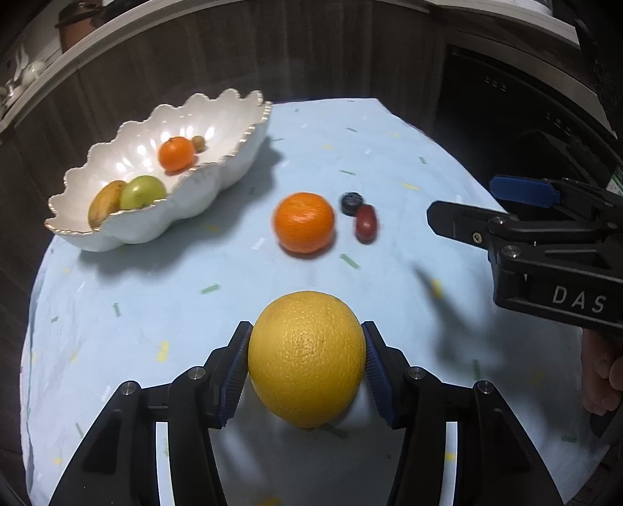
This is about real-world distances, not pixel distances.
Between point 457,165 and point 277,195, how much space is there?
210 millimetres

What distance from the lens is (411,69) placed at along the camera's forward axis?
20.29 inches

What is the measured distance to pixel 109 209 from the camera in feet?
0.588

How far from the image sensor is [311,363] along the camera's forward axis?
80mm

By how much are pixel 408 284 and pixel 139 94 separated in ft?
2.306

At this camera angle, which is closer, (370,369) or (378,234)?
(370,369)

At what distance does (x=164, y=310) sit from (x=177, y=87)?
1.914 ft

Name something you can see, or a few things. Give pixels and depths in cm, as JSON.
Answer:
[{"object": "blueberry", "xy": [352, 203], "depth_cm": 19.6}, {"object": "small red fruit", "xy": [365, 227], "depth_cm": 17.6}, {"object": "large yellow citrus", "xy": [306, 358], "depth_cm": 8.1}]

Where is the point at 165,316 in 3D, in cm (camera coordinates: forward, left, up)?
(14.8, 10.4, -4.5)

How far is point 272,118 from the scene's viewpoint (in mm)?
347

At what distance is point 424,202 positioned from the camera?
207 millimetres

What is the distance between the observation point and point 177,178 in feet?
0.805

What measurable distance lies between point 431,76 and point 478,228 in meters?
0.738

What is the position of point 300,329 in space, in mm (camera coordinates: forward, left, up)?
(88, 4, -28)

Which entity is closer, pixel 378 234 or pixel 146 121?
pixel 378 234

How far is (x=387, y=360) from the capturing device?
0.080 metres

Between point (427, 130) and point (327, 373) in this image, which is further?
point (427, 130)

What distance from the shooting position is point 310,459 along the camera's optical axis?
0.092 m
